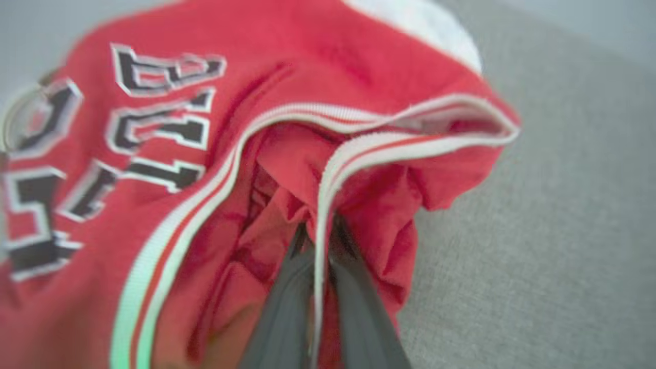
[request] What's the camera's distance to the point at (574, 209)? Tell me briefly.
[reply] 125 millimeters, roughly.
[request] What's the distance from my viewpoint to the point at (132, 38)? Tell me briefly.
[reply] About 137 millimeters from the camera.
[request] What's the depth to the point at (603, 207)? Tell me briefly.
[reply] Approximately 126 millimeters.
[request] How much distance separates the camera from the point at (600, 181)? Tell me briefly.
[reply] 130 millimeters from the camera.
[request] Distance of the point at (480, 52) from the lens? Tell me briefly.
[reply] The point at (480, 52) sits about 153 millimeters away.
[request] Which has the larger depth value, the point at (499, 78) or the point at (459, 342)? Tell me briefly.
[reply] The point at (499, 78) is the more distant one.
